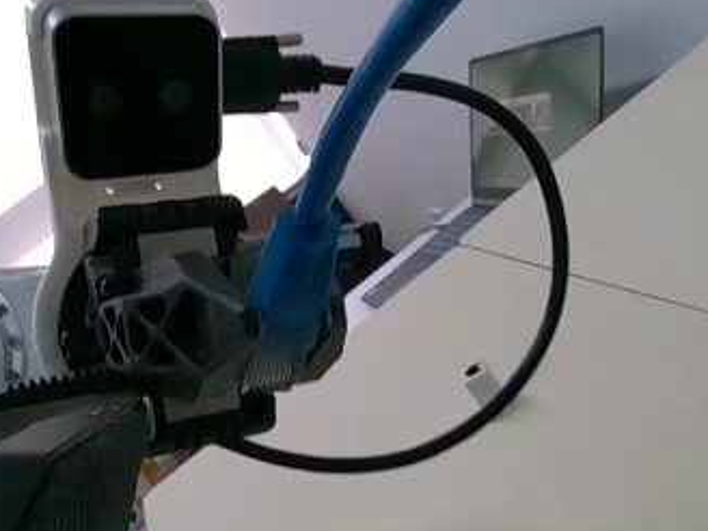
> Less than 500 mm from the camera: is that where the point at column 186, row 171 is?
Yep
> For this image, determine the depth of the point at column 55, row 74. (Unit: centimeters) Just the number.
20.3
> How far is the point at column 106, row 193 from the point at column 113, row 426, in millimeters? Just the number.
139
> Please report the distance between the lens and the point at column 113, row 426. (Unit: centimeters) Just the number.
8.8
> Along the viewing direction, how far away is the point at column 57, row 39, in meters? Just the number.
0.200
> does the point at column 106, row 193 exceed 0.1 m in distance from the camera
Yep
